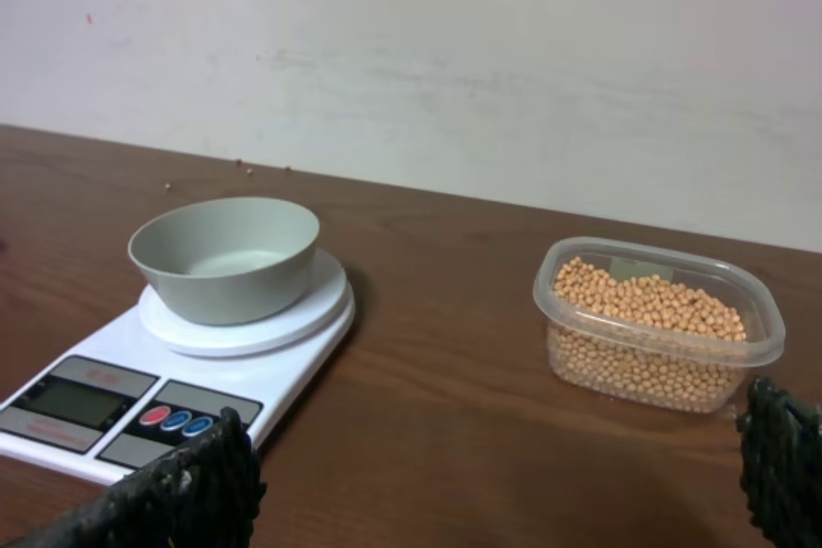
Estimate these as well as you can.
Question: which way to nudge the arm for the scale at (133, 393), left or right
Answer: left

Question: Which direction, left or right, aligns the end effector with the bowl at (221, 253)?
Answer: left

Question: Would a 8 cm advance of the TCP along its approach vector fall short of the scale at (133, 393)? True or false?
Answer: true

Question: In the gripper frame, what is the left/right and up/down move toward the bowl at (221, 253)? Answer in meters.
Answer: left: 0.207, down: 0.076

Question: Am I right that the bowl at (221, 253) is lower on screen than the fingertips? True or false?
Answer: false

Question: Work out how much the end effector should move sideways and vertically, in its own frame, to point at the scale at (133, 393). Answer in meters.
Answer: left: 0.210, down: 0.117

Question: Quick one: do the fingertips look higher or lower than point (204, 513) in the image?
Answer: higher

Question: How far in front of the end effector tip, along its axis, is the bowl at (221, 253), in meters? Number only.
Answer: 0.283

